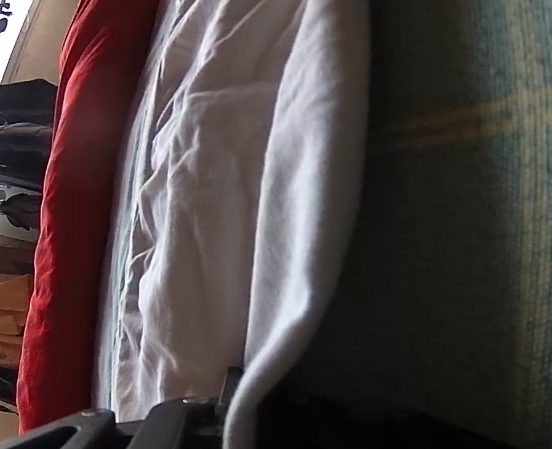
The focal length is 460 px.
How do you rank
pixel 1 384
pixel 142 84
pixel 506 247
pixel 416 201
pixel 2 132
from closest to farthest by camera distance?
1. pixel 506 247
2. pixel 416 201
3. pixel 142 84
4. pixel 2 132
5. pixel 1 384

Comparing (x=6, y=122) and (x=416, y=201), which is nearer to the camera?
(x=416, y=201)

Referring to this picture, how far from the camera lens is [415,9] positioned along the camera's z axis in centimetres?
10.6

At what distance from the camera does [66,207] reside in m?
0.623

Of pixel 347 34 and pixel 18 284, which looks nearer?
pixel 347 34

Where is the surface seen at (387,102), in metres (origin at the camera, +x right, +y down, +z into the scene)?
(0.028, -0.031, 0.111)

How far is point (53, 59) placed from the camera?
2475mm

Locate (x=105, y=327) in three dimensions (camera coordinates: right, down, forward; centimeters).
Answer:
(-20.0, 11.8, 50.3)

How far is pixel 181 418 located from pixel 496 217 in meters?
0.076

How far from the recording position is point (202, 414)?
9.7 cm

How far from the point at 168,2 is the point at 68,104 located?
0.238 metres

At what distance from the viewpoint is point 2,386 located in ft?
5.340

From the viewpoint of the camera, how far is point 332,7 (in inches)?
4.02

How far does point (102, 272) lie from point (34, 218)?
1643mm

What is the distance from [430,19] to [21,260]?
2.019 metres

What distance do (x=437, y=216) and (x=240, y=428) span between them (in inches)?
2.38

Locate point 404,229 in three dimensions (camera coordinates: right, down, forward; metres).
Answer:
(0.029, 0.001, 0.102)

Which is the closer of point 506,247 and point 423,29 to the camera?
point 506,247

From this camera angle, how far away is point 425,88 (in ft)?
0.331

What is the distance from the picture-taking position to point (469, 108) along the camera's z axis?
0.089 metres

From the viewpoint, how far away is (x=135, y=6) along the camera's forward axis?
0.731 metres

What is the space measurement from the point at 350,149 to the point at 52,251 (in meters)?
0.617

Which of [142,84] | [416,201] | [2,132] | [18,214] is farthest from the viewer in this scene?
[18,214]
